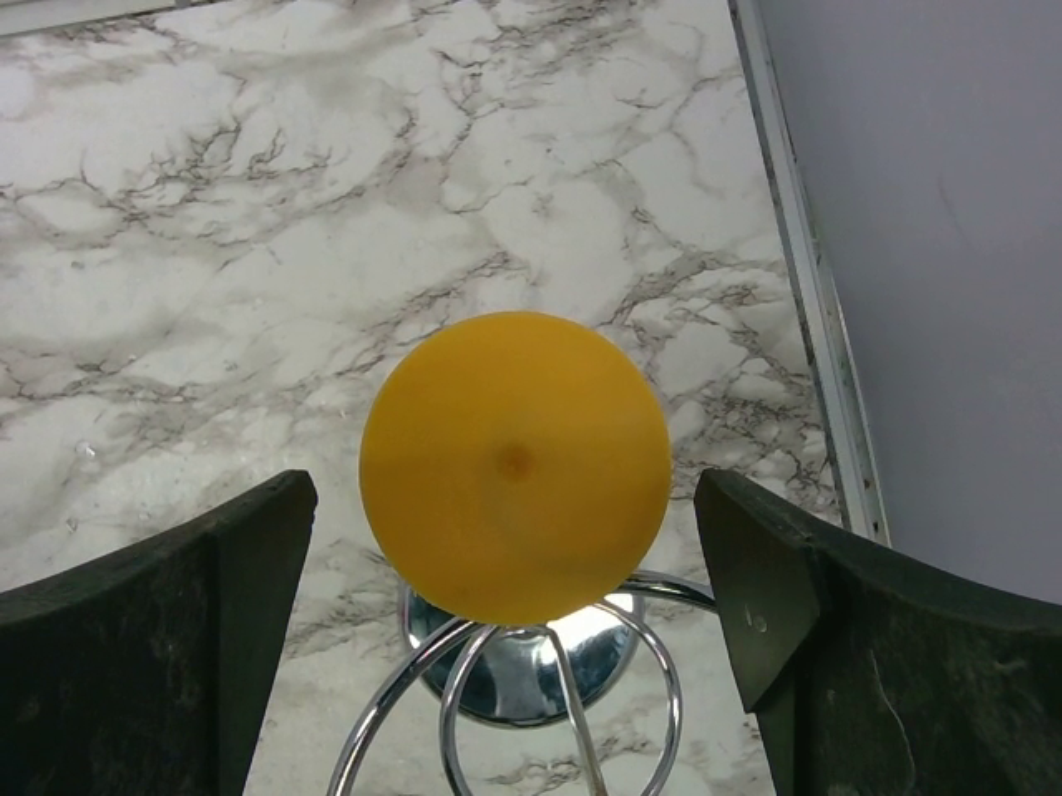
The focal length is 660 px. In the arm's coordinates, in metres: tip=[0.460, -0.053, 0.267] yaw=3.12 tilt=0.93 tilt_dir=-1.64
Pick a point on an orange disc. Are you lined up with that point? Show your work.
Orange disc: at (515, 473)
Where the gripper would land if it went straight down: (503, 479)
Offset right in the image ≈ 0.003 m
Offset up in the image ≈ 0.002 m
Image right, in the arm's axes = (cos(yaw), sin(yaw)) = (cos(3.12), sin(3.12)) = (-1.000, 0.022)
Image up, in the arm's axes = (-sin(yaw), cos(yaw)) = (-0.022, -1.000)
Move = offset right × image right + offset up × image up = 0.003 × (-1.000, 0.022) + 0.002 × (-0.022, -1.000) = (-0.003, -0.002) m
New position = tip + move = (0.460, -0.053) + (-0.003, -0.002) = (0.457, -0.055) m
Distance to move = √((-0.003)² + (-0.002)²) = 0.004 m
Lined up (within 0.02 m)? 0.004 < 0.02, so yes
